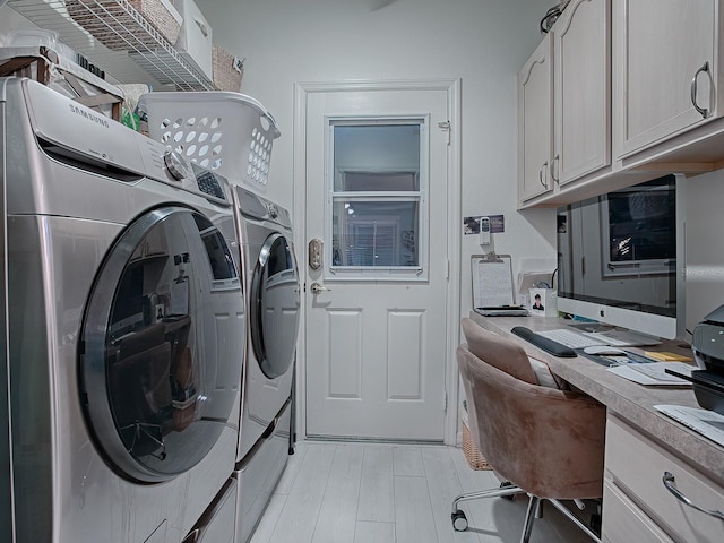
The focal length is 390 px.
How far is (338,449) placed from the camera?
2.26 metres

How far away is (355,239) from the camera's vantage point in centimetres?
237

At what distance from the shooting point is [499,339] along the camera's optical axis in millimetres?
1219

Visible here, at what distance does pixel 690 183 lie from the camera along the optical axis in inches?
60.6

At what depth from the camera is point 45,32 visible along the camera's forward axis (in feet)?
4.17

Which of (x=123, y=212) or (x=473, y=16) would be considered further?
(x=473, y=16)

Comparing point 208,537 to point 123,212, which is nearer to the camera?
point 123,212

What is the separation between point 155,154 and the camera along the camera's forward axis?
84 cm

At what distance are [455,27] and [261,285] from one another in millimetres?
1958

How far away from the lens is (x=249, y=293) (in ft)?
4.18

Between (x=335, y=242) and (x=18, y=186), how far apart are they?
6.10 ft

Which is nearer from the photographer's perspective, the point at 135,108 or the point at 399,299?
the point at 135,108

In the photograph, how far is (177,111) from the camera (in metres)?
1.44

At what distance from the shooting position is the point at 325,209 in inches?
93.0

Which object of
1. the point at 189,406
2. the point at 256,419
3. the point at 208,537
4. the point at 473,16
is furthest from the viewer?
the point at 473,16

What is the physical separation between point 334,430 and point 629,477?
5.70 feet

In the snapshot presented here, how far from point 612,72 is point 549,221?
1018 mm

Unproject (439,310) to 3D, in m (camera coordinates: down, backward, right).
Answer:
(0.23, -2.33, 0.46)

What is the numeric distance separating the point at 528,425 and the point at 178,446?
94 cm

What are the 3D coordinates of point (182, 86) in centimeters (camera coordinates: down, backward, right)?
(-98, -209, -95)

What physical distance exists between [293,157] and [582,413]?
6.34 feet

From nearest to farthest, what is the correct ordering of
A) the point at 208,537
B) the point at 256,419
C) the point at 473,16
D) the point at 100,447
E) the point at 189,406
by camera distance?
1. the point at 100,447
2. the point at 189,406
3. the point at 208,537
4. the point at 256,419
5. the point at 473,16

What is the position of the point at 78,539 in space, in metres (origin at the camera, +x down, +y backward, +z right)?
(0.41, -0.60, -0.43)
